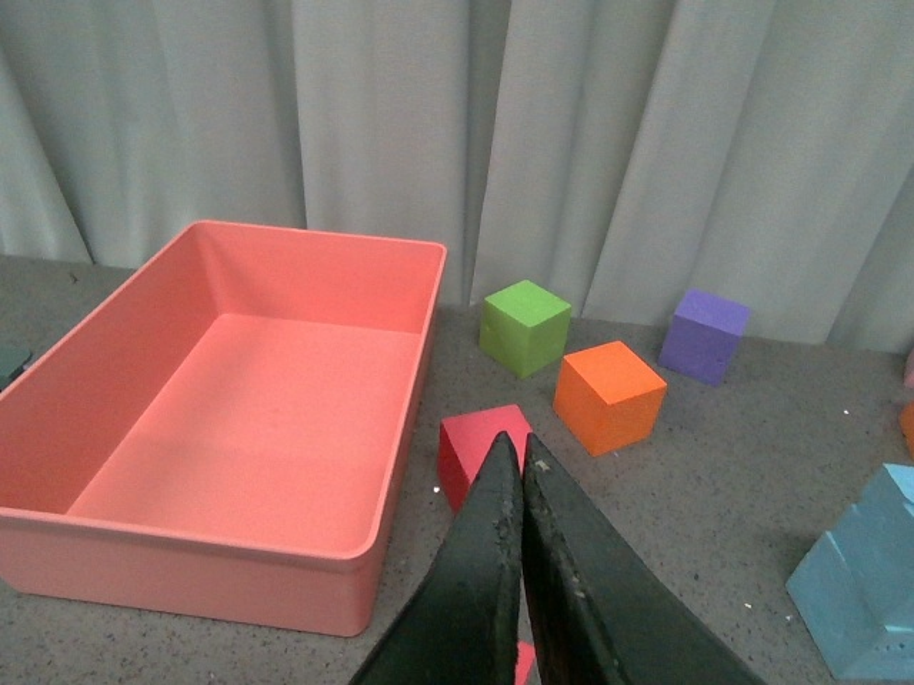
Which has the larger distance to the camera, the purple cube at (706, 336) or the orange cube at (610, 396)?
purple cube
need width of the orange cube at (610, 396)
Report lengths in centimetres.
8.3
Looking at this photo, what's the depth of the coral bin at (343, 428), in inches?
18.8
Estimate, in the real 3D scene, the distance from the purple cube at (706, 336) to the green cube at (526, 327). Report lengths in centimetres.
17.4
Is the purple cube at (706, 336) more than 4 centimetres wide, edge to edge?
yep
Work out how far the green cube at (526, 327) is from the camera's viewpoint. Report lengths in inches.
20.4
